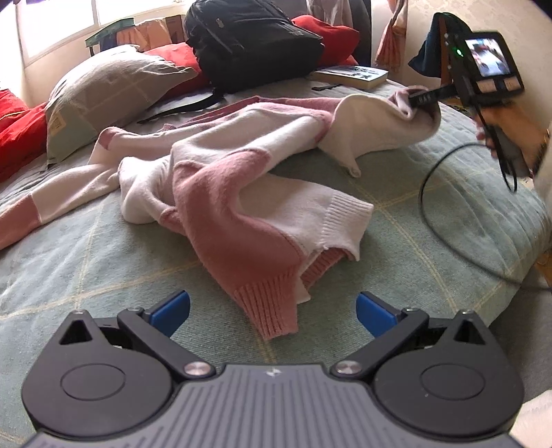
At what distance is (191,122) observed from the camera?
44.2 centimetres

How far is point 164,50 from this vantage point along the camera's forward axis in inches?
30.08

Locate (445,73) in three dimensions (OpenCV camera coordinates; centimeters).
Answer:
(86.3, -79.9, 88.2)

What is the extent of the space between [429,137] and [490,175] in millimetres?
143

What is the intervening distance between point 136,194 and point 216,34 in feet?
1.75

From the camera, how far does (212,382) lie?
0.05 metres

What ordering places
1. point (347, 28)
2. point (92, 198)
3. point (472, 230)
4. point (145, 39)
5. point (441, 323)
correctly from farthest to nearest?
point (145, 39) > point (347, 28) > point (92, 198) > point (472, 230) > point (441, 323)

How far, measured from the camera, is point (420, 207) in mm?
250

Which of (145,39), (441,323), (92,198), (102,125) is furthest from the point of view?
(145,39)

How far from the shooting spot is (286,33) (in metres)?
0.52

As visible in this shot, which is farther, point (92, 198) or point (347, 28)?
point (347, 28)

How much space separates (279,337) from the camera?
0.547 ft

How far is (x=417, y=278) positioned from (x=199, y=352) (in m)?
0.18

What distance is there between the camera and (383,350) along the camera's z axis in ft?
0.22

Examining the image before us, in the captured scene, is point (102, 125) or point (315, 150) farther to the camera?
point (102, 125)

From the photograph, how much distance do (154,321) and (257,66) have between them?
25.30 inches

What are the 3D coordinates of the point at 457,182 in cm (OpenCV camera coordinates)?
(25.8, -7.0, 28.6)

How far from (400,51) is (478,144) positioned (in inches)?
69.52

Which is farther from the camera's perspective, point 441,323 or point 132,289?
point 132,289

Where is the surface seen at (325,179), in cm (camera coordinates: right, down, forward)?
(6.0, -6.1, 28.8)

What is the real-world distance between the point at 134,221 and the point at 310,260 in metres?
0.19

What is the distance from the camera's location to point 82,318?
0.243 ft

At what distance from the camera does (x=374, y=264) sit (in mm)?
204
